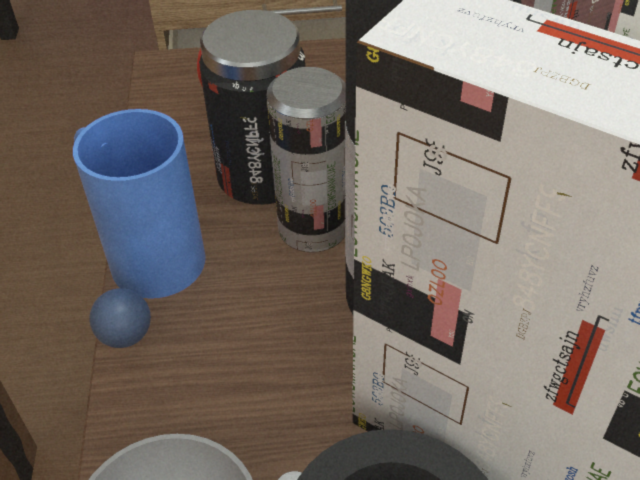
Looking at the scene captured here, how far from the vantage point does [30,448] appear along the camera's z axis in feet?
4.282

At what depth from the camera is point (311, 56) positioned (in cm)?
78.3

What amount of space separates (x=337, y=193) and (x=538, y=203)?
27.5 cm

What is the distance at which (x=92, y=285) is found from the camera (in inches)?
61.82

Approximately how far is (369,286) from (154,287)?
0.725 ft

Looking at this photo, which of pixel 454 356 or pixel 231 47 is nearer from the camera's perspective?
pixel 454 356

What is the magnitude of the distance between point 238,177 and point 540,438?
0.313 meters

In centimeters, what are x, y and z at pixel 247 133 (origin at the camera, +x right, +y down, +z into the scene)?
(-5.2, -7.6, 58.6)

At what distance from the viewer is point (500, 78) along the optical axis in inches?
11.42

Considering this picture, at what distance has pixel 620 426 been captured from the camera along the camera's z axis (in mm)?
362

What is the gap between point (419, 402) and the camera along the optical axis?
449 millimetres

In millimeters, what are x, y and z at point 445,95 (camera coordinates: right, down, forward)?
(46, -53, 300)

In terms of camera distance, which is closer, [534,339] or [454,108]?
[454,108]

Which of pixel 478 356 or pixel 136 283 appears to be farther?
pixel 136 283

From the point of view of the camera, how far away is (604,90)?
0.284m

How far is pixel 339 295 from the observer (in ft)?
1.912

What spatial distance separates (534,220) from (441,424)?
0.175 m
